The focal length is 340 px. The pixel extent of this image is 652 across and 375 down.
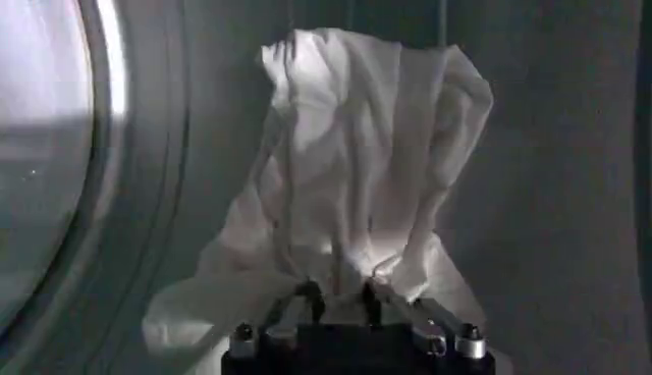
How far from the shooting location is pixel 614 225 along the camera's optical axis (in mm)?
208

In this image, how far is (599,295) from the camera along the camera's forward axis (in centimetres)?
20.2

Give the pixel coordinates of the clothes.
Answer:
[357, 163]

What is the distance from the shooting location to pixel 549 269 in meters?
0.211

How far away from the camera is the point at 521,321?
0.681 ft

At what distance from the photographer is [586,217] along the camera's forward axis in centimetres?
21.1

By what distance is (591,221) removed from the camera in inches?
8.29

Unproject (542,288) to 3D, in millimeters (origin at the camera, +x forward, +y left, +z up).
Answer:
(210, -137, -63)

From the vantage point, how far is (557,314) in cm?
20.5

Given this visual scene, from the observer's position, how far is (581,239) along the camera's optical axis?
210 mm

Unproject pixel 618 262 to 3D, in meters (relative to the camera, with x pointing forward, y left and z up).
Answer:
(0.204, -0.181, -0.046)
